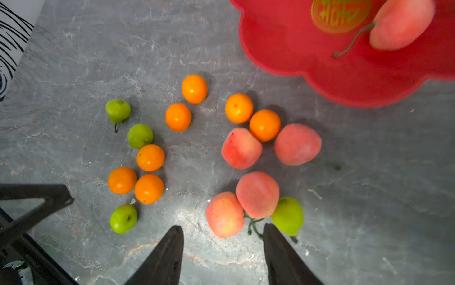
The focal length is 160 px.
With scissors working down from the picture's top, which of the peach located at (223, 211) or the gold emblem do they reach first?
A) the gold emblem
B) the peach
A) the gold emblem
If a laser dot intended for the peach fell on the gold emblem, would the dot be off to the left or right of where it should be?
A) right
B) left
A) right
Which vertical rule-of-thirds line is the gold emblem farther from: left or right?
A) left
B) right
A) left
